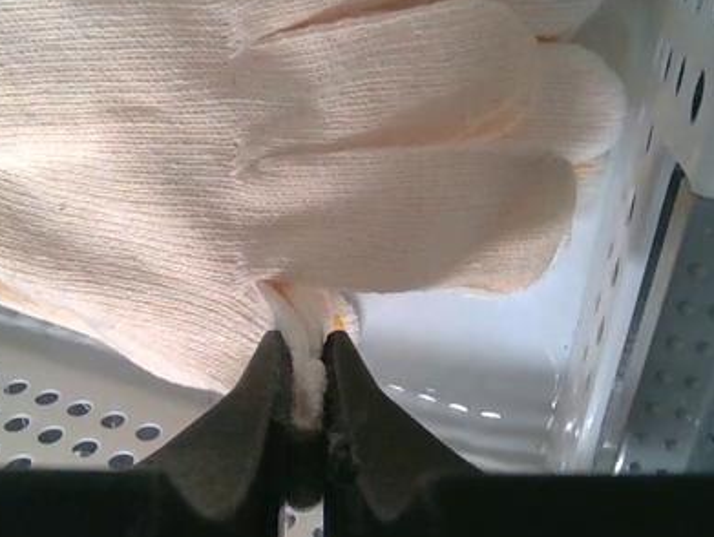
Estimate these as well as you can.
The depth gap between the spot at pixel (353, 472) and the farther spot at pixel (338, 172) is 0.073 metres.
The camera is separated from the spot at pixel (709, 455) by 0.212 metres.
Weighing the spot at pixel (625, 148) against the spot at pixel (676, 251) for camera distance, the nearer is the spot at pixel (676, 251).
